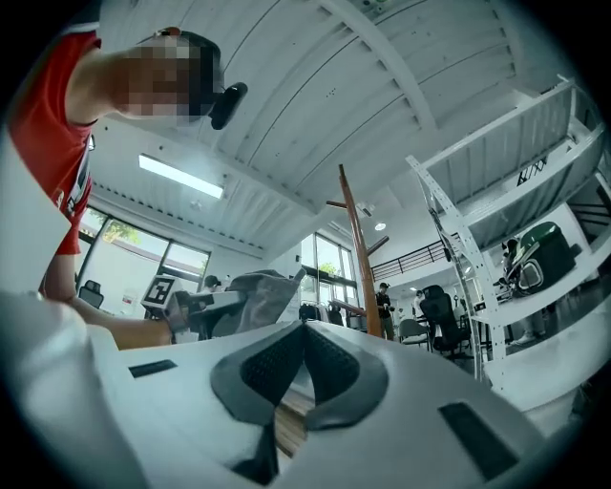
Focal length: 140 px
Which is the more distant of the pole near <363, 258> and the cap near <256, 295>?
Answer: The pole
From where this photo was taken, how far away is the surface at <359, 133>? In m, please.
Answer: About 1.299 metres
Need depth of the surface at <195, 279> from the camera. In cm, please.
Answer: About 252.2 centimetres
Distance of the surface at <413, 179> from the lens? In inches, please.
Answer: About 151.5 inches
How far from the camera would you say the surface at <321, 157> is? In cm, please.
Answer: About 156.8 centimetres
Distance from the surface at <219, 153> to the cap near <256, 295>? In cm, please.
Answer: About 184.9 centimetres
